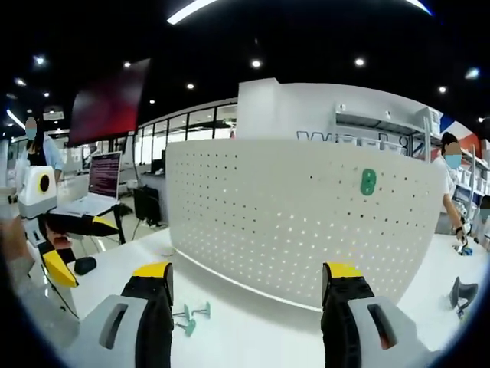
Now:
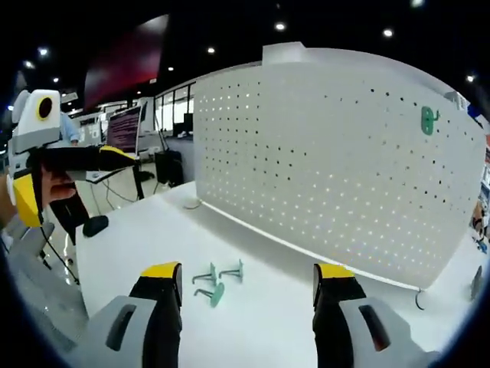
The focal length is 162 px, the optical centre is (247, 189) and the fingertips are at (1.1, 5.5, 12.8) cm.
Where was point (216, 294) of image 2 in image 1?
[190, 327]
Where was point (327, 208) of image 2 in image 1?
[289, 255]
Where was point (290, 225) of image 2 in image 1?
[257, 269]
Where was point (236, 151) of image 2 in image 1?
[207, 207]
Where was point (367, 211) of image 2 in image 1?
[325, 256]
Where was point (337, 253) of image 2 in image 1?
[302, 290]
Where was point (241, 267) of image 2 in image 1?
[208, 307]
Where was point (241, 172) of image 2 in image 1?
[211, 225]
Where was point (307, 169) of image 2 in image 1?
[269, 224]
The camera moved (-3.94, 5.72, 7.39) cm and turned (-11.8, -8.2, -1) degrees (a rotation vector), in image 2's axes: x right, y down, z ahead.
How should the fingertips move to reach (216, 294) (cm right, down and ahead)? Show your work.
Match in image 1: (190, 327)
Lens distortion: too large to triangulate
Depth ≈ 20.8 cm
Right of the camera ≈ -4.7 cm
Down from the camera ≈ 16.0 cm
From the fingertips = (right, down, depth) − fingertips = (-4.7, 16.0, 20.8) − (1.1, 5.5, 12.8) = (-5.8, 10.5, 8.0) cm
Between the fingers? no
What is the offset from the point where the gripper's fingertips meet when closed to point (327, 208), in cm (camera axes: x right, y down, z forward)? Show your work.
Match in image 1: (289, 255)
Lens distortion: too large to triangulate
Depth ≈ 26.3 cm
Right of the camera ≈ 14.2 cm
Down from the camera ≈ 3.3 cm
From the fingertips = (right, down, depth) − fingertips = (14.2, 3.3, 26.3) − (1.1, 5.5, 12.8) = (13.1, -2.2, 13.5) cm
Between the fingers? no
